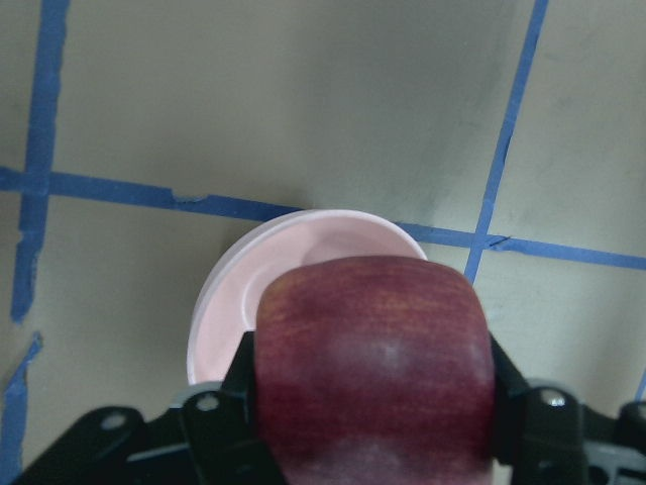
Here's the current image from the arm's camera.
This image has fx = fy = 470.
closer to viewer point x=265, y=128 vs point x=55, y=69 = point x=55, y=69
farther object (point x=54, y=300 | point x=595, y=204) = point x=595, y=204
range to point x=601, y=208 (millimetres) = 338
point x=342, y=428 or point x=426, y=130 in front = point x=342, y=428
